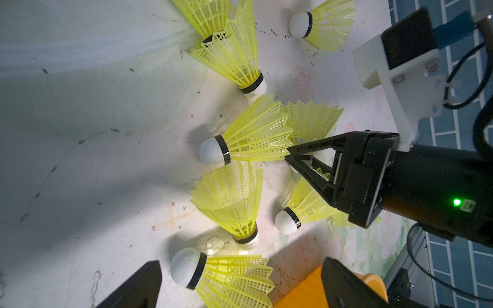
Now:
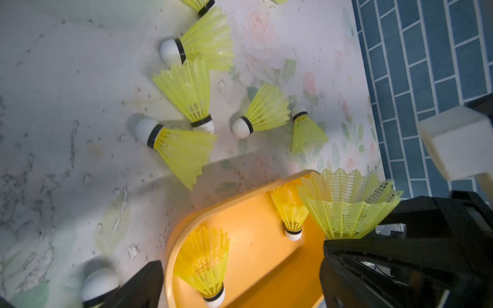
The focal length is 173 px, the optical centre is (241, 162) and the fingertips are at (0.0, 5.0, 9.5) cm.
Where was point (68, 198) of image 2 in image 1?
out of view
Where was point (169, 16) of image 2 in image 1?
[208, 98]
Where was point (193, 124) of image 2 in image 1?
[238, 241]
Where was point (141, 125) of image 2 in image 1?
[181, 267]
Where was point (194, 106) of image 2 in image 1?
[239, 220]
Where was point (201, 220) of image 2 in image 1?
out of view
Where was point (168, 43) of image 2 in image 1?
[208, 144]
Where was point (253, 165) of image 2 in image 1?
[294, 255]
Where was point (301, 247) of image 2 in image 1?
out of view
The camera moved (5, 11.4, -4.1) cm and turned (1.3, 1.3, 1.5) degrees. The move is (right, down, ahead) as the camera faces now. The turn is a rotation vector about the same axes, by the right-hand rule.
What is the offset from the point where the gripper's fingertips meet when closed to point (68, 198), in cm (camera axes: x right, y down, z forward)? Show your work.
Match in image 1: out of view, so can't triangulate
Depth by eye ≈ 15.3 cm
Right of the camera ≈ -15.4 cm
Down from the camera ≈ 2.9 cm
Offset = (right, down, depth) − fingertips = (-15.4, 2.9, 15.3) − (0.0, 5.0, 9.5) = (-15.4, -2.1, 5.8) cm
Is that point where the fingertips would close? no
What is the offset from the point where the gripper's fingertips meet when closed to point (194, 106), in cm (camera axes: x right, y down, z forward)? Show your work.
Match in image 1: (239, 220)
Lens distortion: small
Without the rotation = (239, 220) rotated by (-1.3, -1.3, -1.5) degrees = (237, 225)
Parallax in y = 225 − 106 = 119 px
Pixels from centre = 225 − 162 = 63 px
Depth = (focal length × move down − pixels from centre × move ahead) / parallax = (173 × 11.4 − 63 × (-4.1)) / 119 = (1972.2 − (-258.3)) / 119 = 2230.5 / 119 = 18.7 cm
Right of the camera ≈ -5.1 cm
Down from the camera ≈ -5.8 cm
Offset = (right, down, depth) − fingertips = (-5.1, -5.8, 18.7) − (0.0, 5.0, 9.5) = (-5.1, -10.8, 9.2) cm
Is that point where the fingertips would close? no
